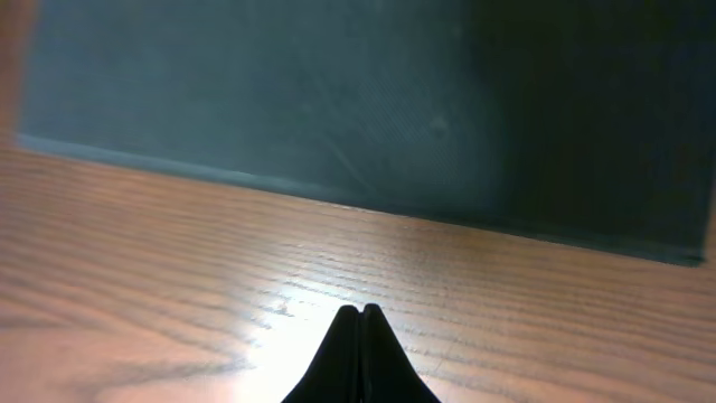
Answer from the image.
Find the depth of the point at x=166, y=322.
Answer:
~19.6 cm
Give me the range from the camera to the point at x=501, y=282.
Answer:
~17.1 cm
Find the distance between the point at x=338, y=118 and the camera.
Answer:
~18.0 cm
